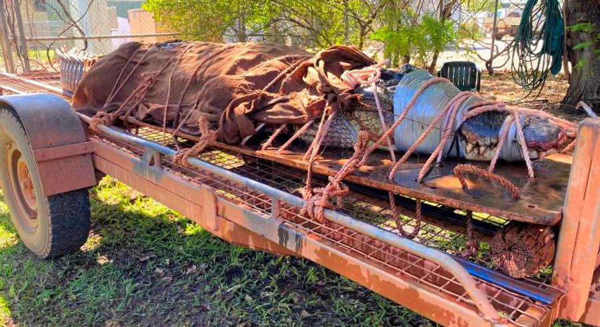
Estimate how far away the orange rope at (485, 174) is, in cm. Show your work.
Endpoints: (454, 174), (515, 185)
True size ≈ 22.5 cm
Size in pixels = √((515 - 454)² + (185 - 174)²) = 62 px
Focal length ≈ 500 px
Depth = focal length × true size / size in pixels = 500 × 22.5 / 62 = 181.5 cm
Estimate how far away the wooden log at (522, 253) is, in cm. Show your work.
Endpoints: (489, 249), (555, 249)
True size ≈ 22.8 cm
Size in pixels = 555 - 489 = 66 px
Depth = focal length × true size / size in pixels = 500 × 22.8 / 66 = 172.7 cm
